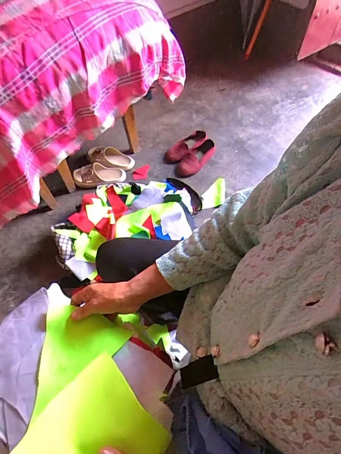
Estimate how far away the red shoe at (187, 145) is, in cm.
128.6
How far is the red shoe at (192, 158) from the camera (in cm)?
123.1
